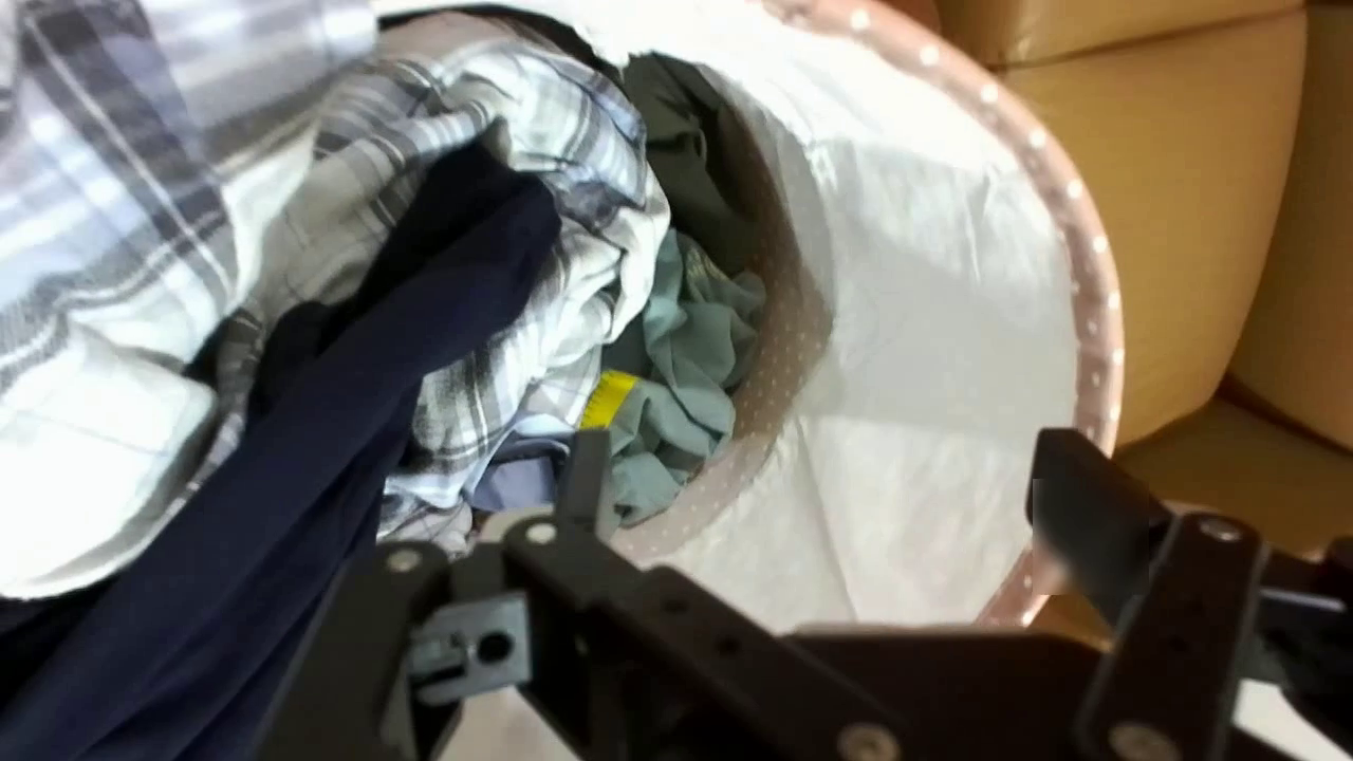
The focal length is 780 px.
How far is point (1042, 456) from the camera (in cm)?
15.6
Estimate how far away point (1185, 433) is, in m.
1.166
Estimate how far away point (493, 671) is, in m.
0.114
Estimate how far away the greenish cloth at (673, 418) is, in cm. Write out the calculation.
Real span ~ 17.2 cm
Edges: (648, 517), (713, 263)
Span in the image = sqrt((713 - 648)**2 + (517 - 263)**2) = 262 px
Depth = focal length * real span / span in the image = 780 * 17.2 / 262 = 51.2 cm
